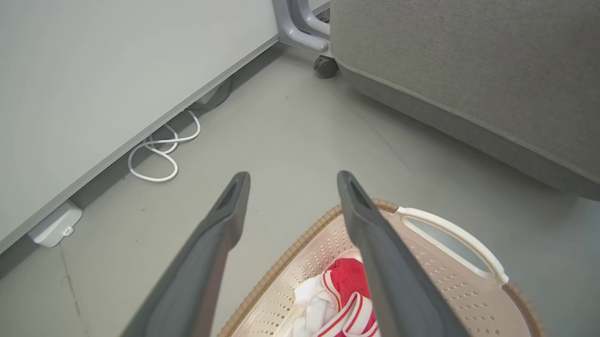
<question>Given the small white box at 54,224 and the jersey at 344,281, return the one farther from the camera.</question>
<answer>It's the small white box.</answer>
<question>Straight-line distance, the small white box at 54,224 to the jersey at 344,281?</question>
<answer>They're about 23.1 inches apart.</answer>
<question>Between the point at 135,194 and the seat at 468,61, which is nearer the lens?</question>
<answer>It's the seat at 468,61.</answer>
<question>Check if the point at 82,246 is closer to camera than the point at 538,20.</question>
<answer>No</answer>
<question>Report the depth value at the point at 318,238.</question>
<answer>10.5 inches or so.</answer>
<question>Which has the larger depth value, the point at 192,184 or the point at 476,135?</question>
<answer>The point at 192,184 lies farther out.</answer>
<question>For this image, is the point at 225,76 less than 10 inches away from the camera?</question>
<answer>No</answer>
